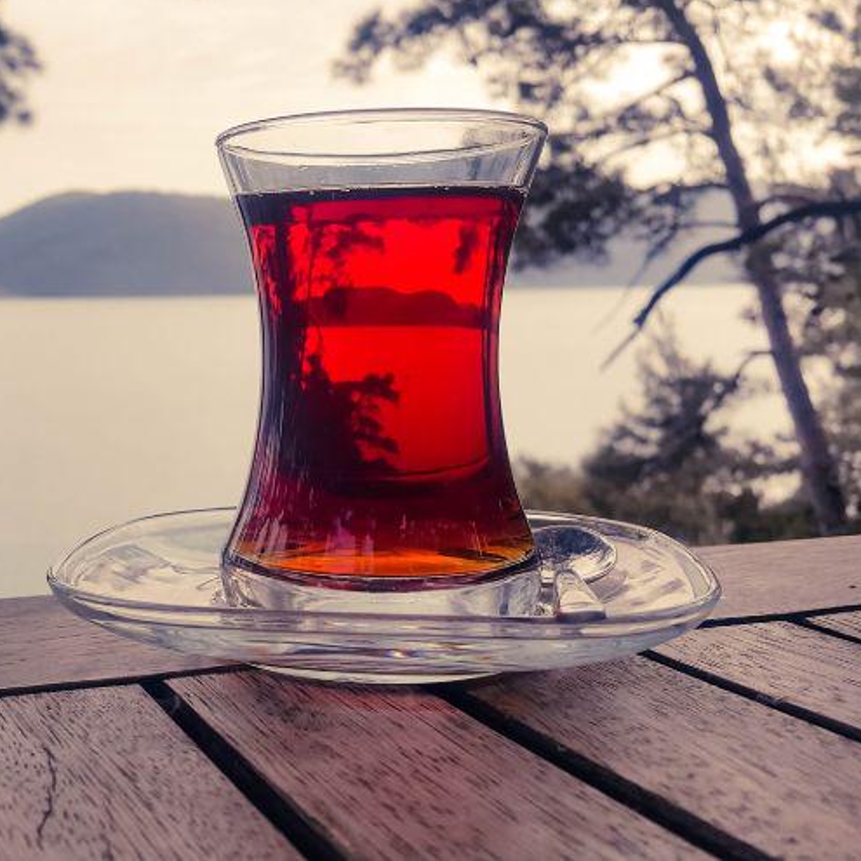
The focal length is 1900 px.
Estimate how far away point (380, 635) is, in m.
0.270
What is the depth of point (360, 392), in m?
0.311
